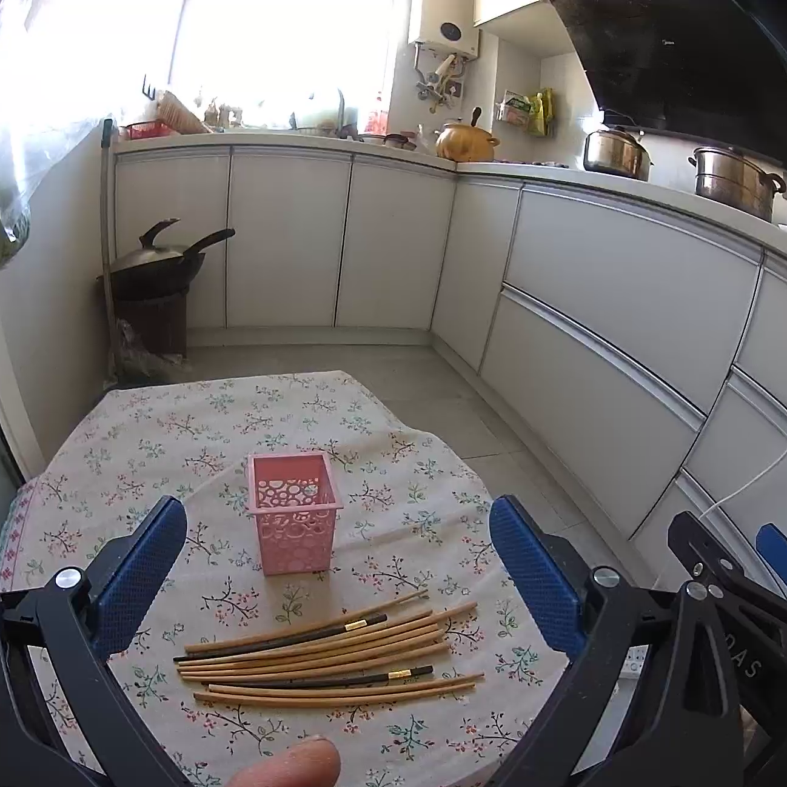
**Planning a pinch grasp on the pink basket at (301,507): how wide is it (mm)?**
68mm.

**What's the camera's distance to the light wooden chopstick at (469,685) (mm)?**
239mm.

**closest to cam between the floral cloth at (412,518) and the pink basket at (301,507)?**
The pink basket.

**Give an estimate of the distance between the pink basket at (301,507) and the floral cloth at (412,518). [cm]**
17.5cm.

